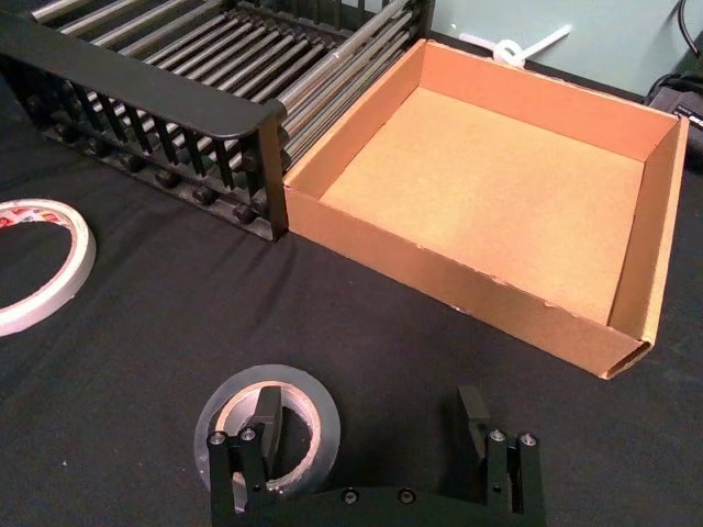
**Question:** Where along the depth axis is point (120,477), counting from the camera?
**Answer:** approx. 18.5 cm

**Question:** Find a white roll and give the pixel. Don't guess: give "none" if it isn't shown.
**Answer:** (66,269)

